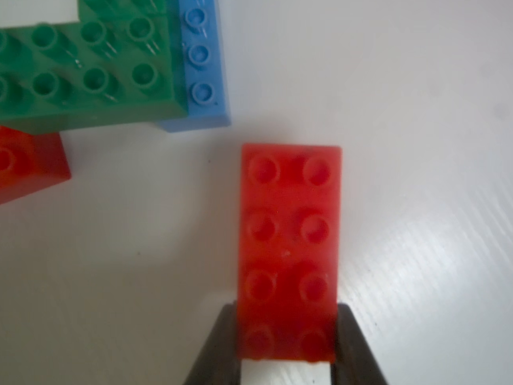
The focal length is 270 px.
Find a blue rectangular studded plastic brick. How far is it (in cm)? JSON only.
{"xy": [206, 98], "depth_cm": 11.4}
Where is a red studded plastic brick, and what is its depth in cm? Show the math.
Pixel: (291, 176)
Edge pixels: (239, 251), (337, 254)
Apparent size = sqrt((337 - 239)**2 + (254 - 251)**2) = 98 px
Actual size ~ 3.1 cm
Distance = focal length * actual size / apparent size = 270 * 3.1 / 98 = 8.5 cm
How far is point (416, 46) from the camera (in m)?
0.144
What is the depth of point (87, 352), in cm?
11.9
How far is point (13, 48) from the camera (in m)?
0.092
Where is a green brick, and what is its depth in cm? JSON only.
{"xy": [72, 75], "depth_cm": 9.5}
